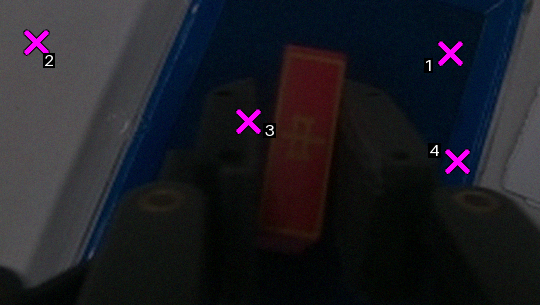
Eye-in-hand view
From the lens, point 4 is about thirteen centimetres away.
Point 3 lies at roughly ten centimetres from the camera.
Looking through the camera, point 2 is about sixteen centimetres away.
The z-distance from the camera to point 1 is thirteen centimetres.
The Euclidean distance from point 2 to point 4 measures twelve centimetres.
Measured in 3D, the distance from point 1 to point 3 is six centimetres.
